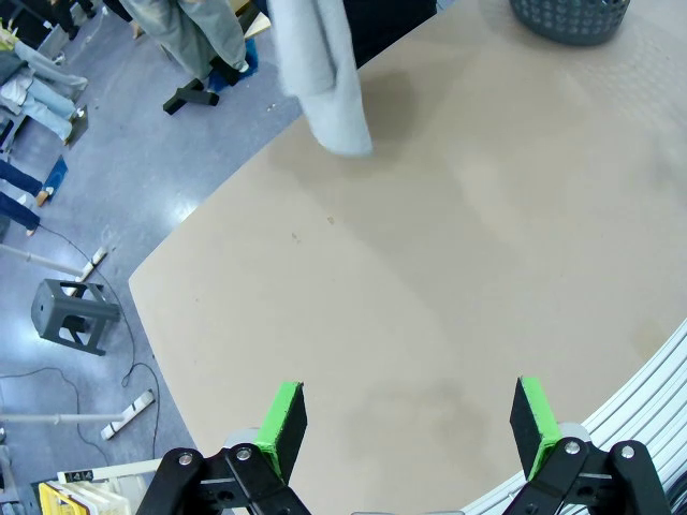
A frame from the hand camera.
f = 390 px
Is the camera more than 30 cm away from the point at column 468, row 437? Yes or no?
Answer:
yes
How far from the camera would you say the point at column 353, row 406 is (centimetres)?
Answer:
45.7 cm
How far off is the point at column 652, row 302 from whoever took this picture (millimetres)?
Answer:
354 mm
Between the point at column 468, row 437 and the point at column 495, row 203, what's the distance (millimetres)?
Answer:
282 mm
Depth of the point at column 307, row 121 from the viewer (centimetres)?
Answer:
58.2 cm
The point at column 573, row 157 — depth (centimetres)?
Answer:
42.5 cm
